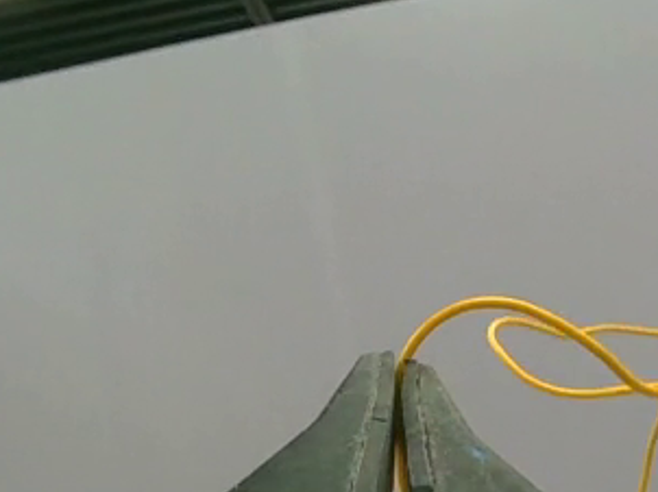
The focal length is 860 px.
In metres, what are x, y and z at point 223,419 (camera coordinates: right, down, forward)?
(-0.078, 0.131, 0.650)

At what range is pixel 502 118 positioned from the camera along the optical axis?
633 mm

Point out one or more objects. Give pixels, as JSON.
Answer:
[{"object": "thin yellow cable", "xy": [643, 388]}]

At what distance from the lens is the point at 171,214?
66.7cm

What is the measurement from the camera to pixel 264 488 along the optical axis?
0.287 feet

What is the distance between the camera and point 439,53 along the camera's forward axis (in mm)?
643

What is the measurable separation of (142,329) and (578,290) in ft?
1.082

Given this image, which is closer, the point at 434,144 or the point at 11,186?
the point at 434,144

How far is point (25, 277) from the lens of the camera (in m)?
0.682

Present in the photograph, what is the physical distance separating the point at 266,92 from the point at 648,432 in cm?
38.2

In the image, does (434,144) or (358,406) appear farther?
(434,144)

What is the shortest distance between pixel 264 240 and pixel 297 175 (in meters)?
0.055

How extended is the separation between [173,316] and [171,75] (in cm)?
18.5

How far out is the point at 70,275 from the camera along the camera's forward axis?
67.7 cm

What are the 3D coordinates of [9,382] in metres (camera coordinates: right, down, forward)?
(-0.245, 0.106, 0.679)

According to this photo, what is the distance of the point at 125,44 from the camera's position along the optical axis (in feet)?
10.641

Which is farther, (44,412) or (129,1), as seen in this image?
(129,1)

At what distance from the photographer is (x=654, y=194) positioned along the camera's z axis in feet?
2.011
